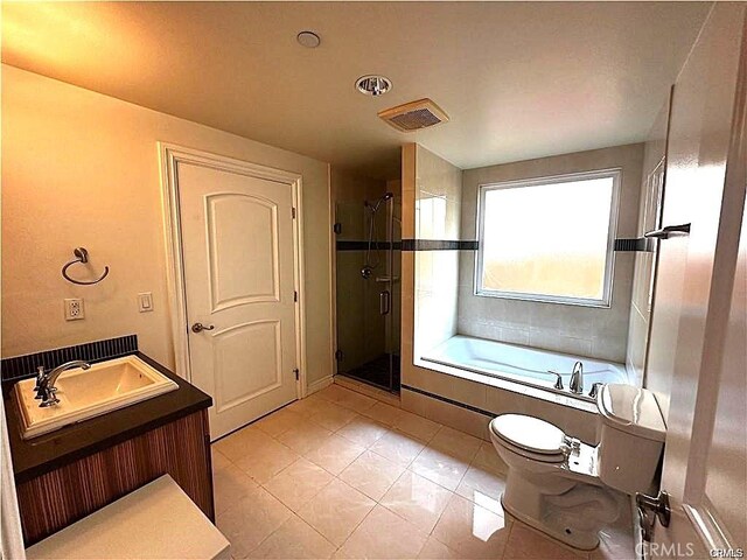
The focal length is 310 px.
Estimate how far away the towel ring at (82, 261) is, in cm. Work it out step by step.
Edges: (72, 252), (108, 276)
Actual size ≈ 21.6 cm
Size in the image = √((108 − 72)² + (276 − 252)²) = 43 px
Distance = focal length × actual size / size in the image = 310 × 21.6 / 43 = 155.7 cm
